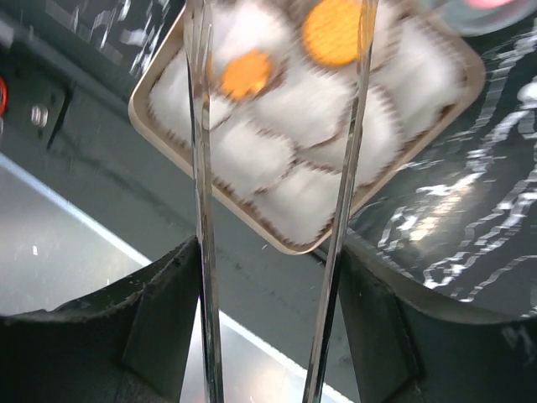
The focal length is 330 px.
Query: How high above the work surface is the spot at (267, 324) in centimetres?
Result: 0.0 cm
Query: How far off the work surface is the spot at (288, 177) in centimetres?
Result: 2.2 cm
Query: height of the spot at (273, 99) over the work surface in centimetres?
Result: 2.2 cm
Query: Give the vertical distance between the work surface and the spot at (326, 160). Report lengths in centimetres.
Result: 2.1 cm
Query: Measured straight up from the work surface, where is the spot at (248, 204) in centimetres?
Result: 3.4 cm
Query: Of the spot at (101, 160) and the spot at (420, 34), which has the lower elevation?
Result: The spot at (101, 160)
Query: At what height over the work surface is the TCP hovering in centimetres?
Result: 16.0 cm
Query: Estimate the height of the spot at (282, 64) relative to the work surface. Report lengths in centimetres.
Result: 2.2 cm
